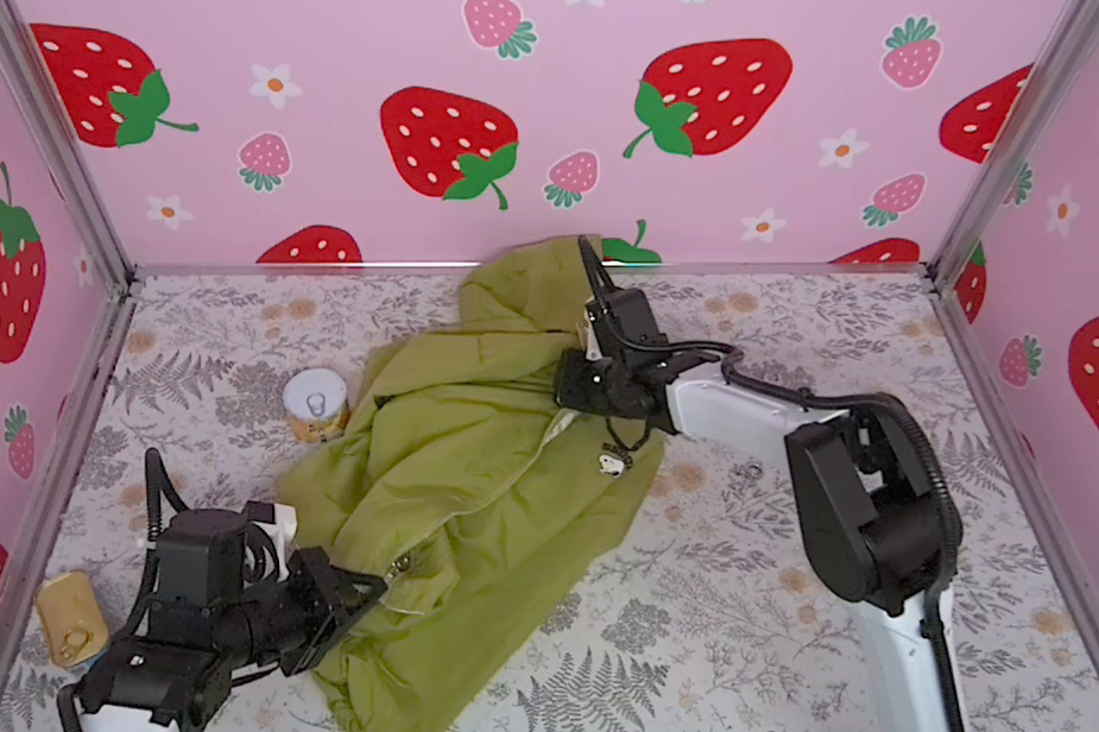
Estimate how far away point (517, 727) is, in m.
0.848
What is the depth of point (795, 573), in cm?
94.9
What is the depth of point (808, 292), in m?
1.221
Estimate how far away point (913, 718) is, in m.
0.626
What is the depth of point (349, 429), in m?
1.027
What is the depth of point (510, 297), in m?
1.170
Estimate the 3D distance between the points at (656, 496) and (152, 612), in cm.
58.0
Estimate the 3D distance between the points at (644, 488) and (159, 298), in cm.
71.2
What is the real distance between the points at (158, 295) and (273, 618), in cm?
66.4
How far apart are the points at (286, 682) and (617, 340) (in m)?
0.478
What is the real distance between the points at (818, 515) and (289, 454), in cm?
64.4
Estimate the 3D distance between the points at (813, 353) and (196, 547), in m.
0.844
